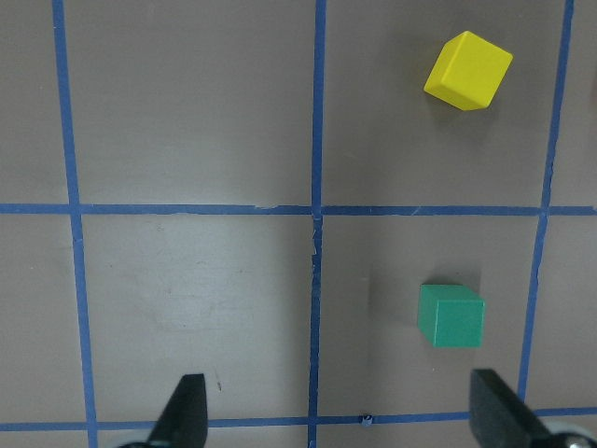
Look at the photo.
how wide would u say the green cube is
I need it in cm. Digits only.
6.6
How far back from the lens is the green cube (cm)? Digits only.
42.1
